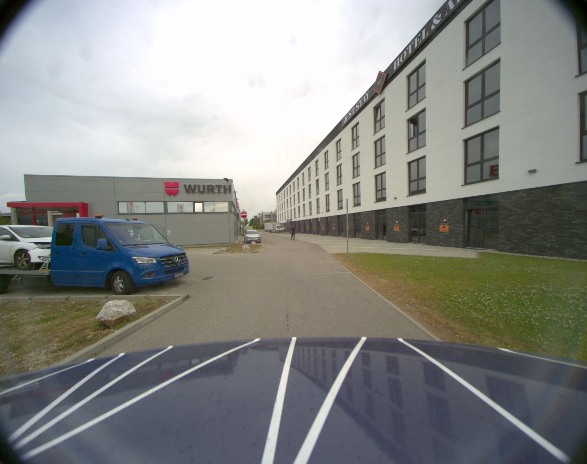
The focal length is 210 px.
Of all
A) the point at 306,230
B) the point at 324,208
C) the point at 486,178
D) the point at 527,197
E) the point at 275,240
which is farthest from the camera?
the point at 306,230

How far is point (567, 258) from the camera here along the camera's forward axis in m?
7.97

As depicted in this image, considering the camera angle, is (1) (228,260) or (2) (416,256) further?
(1) (228,260)

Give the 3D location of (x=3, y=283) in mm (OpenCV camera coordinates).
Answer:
(-8865, 1502, 6265)

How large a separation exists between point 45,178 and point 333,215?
2887 cm

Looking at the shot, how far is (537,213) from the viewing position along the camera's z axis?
8.74 meters

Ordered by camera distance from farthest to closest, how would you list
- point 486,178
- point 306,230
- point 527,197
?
point 306,230 > point 486,178 > point 527,197

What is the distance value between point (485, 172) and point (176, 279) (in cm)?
1511

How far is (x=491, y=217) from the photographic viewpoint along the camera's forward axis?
10.7 metres

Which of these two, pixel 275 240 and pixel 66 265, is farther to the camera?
pixel 275 240

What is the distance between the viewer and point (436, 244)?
13351mm

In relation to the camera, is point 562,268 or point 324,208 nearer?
point 562,268

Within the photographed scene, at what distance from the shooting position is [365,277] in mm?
6919

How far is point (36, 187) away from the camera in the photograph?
17.3m

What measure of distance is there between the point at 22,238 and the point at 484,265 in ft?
53.9

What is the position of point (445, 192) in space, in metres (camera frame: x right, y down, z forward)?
(9.26, -2.59, 12.66)

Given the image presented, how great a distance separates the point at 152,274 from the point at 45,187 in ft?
70.2

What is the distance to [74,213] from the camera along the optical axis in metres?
21.6

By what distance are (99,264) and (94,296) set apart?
1528 mm

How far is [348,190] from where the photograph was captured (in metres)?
24.3

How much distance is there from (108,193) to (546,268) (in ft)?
92.1

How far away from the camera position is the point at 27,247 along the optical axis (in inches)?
244

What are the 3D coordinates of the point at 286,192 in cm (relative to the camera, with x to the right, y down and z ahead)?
(-227, -1216, 5965)
